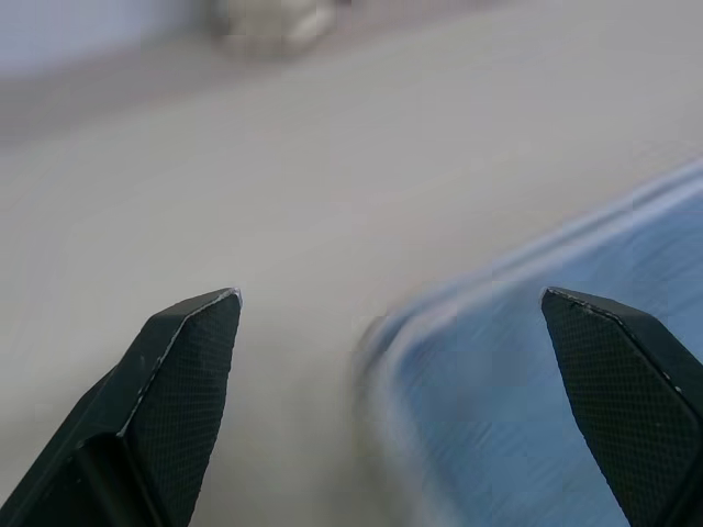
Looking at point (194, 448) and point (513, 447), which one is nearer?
point (194, 448)

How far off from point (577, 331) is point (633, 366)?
0.054ft

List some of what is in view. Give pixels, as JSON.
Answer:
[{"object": "towel", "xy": [516, 394]}]

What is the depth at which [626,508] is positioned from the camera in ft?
0.227

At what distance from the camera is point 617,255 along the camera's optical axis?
0.175 m

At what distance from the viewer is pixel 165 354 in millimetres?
66

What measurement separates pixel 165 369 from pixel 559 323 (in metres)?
0.077

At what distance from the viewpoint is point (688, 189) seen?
0.646ft

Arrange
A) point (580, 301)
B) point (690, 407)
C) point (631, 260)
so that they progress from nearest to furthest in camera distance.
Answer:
point (690, 407) → point (580, 301) → point (631, 260)

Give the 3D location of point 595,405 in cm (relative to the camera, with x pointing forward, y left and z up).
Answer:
(8.0, -4.6, -2.6)

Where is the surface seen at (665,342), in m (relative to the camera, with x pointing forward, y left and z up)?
(0.069, -0.051, -0.012)

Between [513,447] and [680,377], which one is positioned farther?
[513,447]

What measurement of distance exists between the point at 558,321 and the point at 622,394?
2.2cm

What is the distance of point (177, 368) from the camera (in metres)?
0.068

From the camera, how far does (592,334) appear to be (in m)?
0.080

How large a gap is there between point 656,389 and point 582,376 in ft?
0.069

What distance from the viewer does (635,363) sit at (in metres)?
0.069

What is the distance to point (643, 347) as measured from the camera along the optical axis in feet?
0.224
